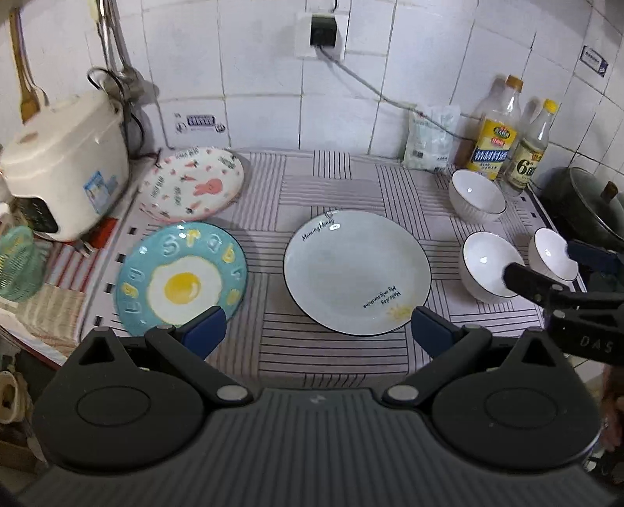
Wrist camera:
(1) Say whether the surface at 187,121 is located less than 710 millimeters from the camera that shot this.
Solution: yes
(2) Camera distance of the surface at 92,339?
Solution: approx. 72 millimeters
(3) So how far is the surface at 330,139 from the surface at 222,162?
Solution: approx. 227 millimeters
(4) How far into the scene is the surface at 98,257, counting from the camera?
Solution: approx. 396 millimeters
